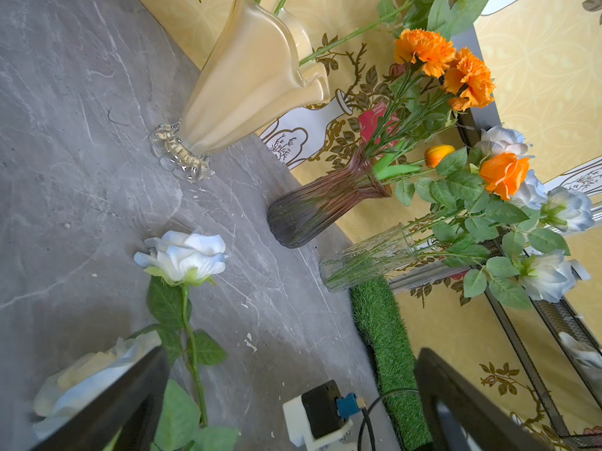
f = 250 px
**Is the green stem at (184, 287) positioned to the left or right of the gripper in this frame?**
left

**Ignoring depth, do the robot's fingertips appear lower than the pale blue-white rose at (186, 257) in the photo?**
yes

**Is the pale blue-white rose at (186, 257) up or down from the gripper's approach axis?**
down

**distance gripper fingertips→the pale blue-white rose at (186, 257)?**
205 millimetres

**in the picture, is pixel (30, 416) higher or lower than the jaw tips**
lower

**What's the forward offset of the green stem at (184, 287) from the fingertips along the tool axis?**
163 millimetres

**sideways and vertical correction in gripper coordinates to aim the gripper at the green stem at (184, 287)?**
left 119 millimetres and down 109 millimetres

